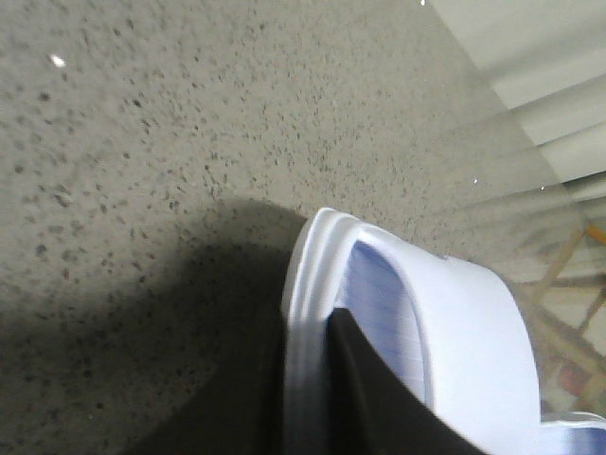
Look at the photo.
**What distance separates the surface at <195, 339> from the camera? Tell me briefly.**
15.3 centimeters, roughly.

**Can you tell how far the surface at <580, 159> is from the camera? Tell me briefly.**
76.3 centimeters or so.

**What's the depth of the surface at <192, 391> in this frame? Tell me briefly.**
14.8 centimeters.

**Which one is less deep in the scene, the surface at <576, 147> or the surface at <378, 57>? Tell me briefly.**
The closer one is the surface at <378, 57>.

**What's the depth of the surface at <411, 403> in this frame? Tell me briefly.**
It's roughly 7.5 centimeters from the lens.

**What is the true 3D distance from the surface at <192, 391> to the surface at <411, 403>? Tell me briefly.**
Somewhere around 9.3 centimeters.

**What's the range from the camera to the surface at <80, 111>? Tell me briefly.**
About 13.9 centimeters from the camera.

